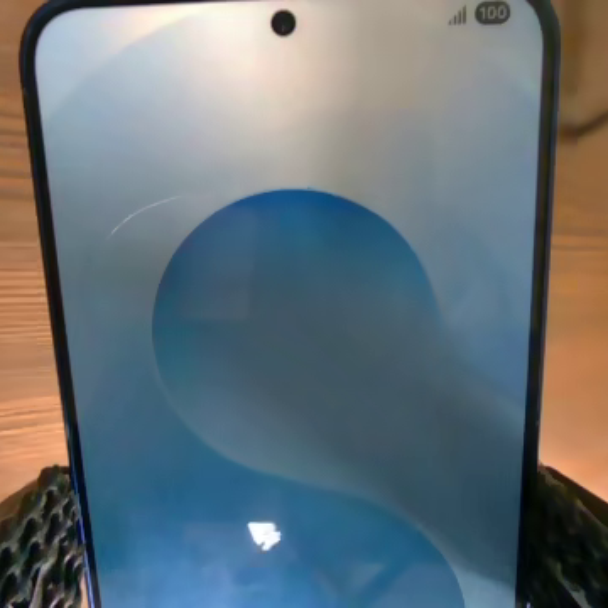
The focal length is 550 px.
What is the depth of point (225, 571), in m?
0.09
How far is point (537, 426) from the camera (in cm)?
8.6
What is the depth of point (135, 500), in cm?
8.8
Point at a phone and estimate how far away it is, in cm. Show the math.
Pixel: (291, 149)
Edges: (49, 304), (544, 304)
Span in the image = 544 − 49 = 495 px
Physical span ≈ 7.5 cm
Depth = focal length × physical span / span in the image = 550 × 7.5 / 495 = 8.3 cm
